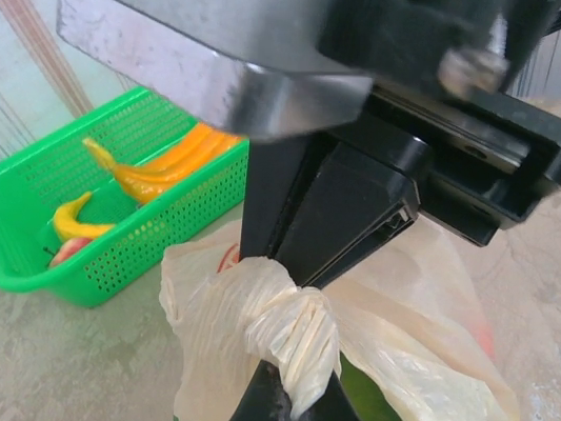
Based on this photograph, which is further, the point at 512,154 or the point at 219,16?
the point at 512,154

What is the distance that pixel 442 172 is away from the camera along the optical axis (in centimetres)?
11.0

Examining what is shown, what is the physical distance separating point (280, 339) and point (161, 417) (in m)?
0.33

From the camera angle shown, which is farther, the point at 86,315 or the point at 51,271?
the point at 86,315

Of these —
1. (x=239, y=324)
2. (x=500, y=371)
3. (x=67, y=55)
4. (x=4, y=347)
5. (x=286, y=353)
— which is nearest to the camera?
(x=286, y=353)

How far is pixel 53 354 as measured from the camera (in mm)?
423

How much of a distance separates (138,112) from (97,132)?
0.07 metres

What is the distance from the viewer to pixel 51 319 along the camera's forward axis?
1.500ft

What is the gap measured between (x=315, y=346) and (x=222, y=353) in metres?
0.04

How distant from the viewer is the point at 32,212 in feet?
1.79

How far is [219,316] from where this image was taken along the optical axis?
10.7 centimetres

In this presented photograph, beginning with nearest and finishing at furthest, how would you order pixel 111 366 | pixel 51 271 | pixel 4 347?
pixel 51 271 < pixel 111 366 < pixel 4 347

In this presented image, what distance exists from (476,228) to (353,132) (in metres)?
0.05

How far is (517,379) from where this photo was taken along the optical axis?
12.32 inches

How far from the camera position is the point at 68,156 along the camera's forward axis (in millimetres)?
567

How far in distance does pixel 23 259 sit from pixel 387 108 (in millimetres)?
465

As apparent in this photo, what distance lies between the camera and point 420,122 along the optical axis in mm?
99

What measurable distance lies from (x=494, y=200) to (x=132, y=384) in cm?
37.3

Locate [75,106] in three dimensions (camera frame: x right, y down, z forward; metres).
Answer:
(-0.305, -0.154, 0.610)

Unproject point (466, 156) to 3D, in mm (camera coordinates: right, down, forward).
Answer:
(49, -14, 107)

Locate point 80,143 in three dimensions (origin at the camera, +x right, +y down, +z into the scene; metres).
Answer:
(-0.277, -0.093, 0.571)

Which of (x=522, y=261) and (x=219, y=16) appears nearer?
(x=219, y=16)

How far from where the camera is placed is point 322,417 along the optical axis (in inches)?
2.42
